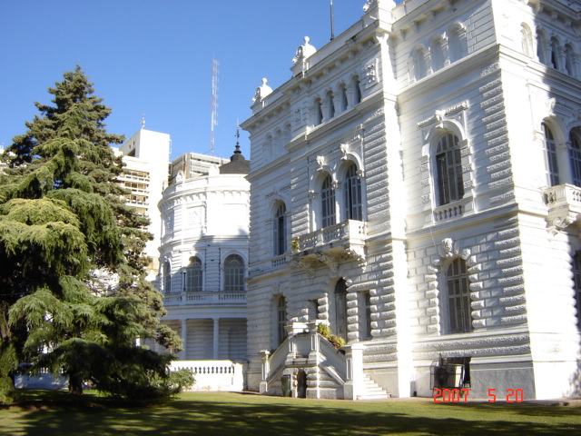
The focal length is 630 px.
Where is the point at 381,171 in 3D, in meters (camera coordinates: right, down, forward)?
(3.77, -1.93, 25.81)

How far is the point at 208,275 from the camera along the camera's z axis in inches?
1885

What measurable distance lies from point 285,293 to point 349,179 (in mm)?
7164

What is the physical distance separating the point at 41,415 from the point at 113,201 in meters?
16.3

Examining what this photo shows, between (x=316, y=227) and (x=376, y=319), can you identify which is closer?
(x=376, y=319)

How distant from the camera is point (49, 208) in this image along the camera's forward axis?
701 inches

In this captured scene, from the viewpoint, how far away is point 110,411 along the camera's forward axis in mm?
16891

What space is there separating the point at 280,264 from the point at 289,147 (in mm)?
6057

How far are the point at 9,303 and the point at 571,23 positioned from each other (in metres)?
23.7

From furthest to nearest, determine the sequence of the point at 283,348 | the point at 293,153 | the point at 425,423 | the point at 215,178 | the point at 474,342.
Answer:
1. the point at 215,178
2. the point at 293,153
3. the point at 283,348
4. the point at 474,342
5. the point at 425,423

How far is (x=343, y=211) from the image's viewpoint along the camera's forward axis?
28.3 metres

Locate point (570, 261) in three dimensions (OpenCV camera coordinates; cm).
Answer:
(989, 152, 2209)

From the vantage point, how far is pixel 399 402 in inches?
789

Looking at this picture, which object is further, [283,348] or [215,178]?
[215,178]

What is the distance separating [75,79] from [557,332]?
83.3 ft

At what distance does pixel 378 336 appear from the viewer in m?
24.6

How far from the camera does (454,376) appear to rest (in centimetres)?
2192

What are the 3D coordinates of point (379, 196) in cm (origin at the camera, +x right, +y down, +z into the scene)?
(365, -88, 2577)

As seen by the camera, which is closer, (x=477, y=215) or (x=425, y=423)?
(x=425, y=423)

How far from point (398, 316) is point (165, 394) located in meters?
9.37

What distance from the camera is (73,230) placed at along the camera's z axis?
17.3 meters

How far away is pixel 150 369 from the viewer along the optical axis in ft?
60.6

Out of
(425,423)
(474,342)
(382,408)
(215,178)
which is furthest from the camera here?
(215,178)
